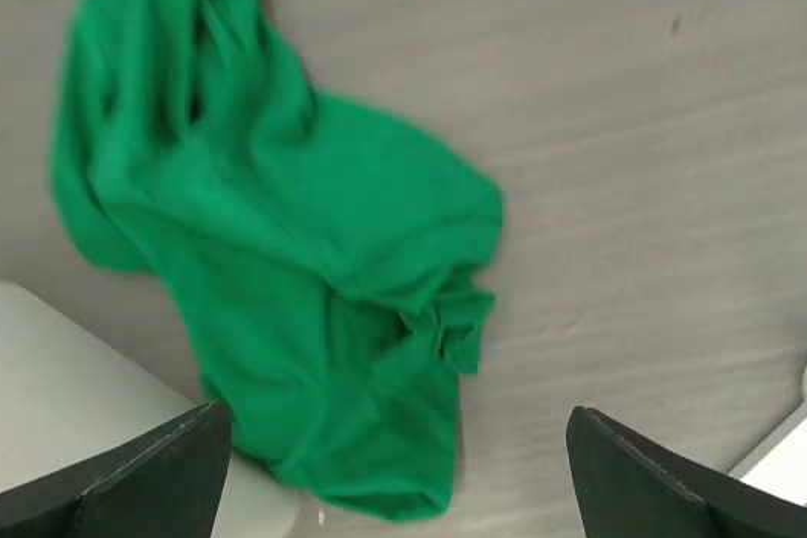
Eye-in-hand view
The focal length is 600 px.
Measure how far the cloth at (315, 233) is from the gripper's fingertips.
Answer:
5.8 inches
